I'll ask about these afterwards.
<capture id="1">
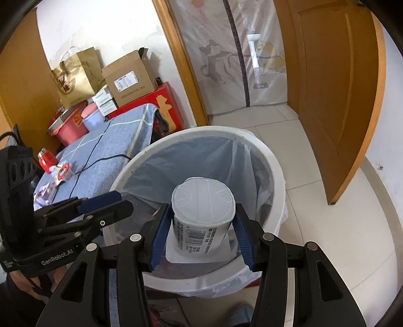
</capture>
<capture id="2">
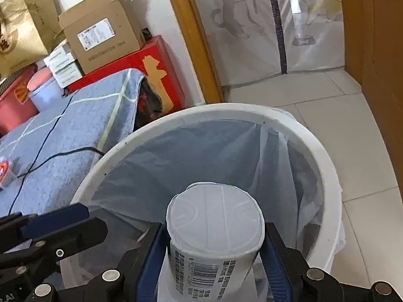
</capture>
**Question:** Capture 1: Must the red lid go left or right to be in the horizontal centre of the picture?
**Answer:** right

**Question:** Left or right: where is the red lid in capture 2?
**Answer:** left

